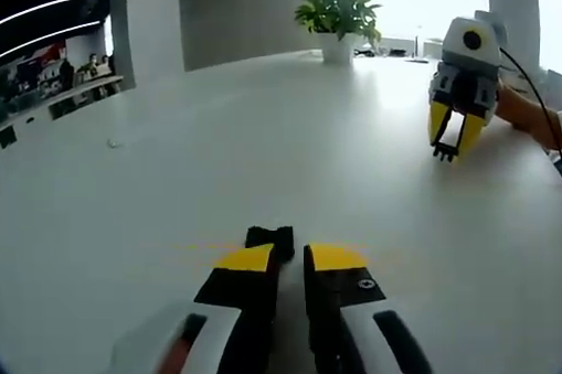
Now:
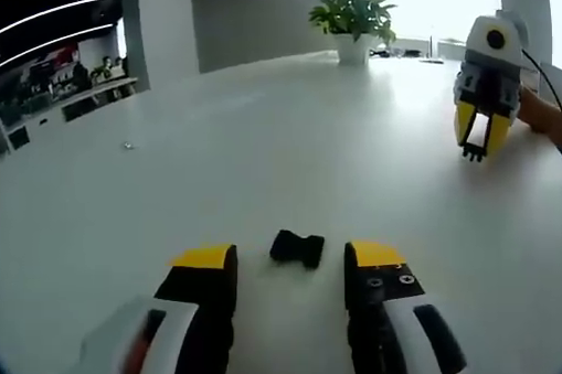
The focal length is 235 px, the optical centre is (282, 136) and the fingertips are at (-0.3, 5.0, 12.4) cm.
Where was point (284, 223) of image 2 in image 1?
[260, 218]
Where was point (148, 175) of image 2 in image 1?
[133, 173]
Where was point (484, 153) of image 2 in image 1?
[455, 153]
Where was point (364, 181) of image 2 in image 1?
[343, 178]
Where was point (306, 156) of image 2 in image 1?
[286, 153]
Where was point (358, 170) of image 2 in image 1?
[337, 168]
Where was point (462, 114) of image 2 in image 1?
[435, 114]
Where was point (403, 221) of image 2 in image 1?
[378, 218]
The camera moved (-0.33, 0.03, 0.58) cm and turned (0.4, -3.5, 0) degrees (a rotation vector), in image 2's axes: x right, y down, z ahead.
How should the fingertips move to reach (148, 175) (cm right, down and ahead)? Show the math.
Match in image 1: (133, 173)
Lens distortion: too large to triangulate
Estimated depth ≈ 20.8 cm
Right of the camera ≈ -13.7 cm
Down from the camera ≈ 4.0 cm
Offset = (right, down, depth) - fingertips = (-13.7, 4.0, 20.8) - (-0.3, 5.0, 12.4) = (-13.4, -1.0, 8.4) cm
Would the fingertips close on that exact spot? no
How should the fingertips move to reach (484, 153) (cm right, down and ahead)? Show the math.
Match in image 1: (455, 153)
Lens distortion: too large to triangulate
Estimated depth ≈ 16.7 cm
Right of the camera ≈ 19.9 cm
Down from the camera ≈ 1.7 cm
Offset = (right, down, depth) - fingertips = (19.9, 1.7, 16.7) - (-0.3, 5.0, 12.4) = (20.2, -3.3, 4.3) cm
Would the fingertips close on that exact spot? no
